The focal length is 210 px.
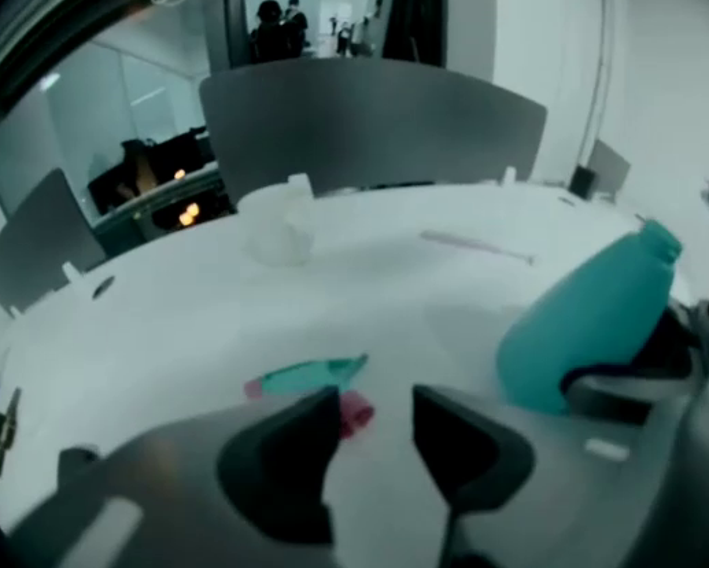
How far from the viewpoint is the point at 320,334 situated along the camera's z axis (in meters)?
0.173

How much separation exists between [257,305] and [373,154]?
33.6 cm

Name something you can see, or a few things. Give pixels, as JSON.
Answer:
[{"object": "bottle", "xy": [590, 320]}]

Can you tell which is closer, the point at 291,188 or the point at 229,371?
the point at 229,371

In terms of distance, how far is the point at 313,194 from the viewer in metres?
0.383

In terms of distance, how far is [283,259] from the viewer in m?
0.234

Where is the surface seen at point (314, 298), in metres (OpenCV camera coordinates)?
(-0.040, 0.014, 0.204)

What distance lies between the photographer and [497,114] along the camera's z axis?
1.066 feet

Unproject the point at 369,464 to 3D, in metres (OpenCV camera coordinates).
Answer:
(0.007, 0.108, 0.099)

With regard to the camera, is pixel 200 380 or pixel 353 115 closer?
pixel 200 380

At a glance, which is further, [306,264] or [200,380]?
[306,264]

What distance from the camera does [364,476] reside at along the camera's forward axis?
0.308ft

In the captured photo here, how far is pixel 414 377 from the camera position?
138 millimetres

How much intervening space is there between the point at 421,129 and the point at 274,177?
0.294 m

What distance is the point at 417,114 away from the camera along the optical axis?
313 mm

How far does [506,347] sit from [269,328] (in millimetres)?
198

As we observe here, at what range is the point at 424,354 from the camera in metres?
0.151

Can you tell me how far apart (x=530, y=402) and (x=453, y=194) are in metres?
0.437
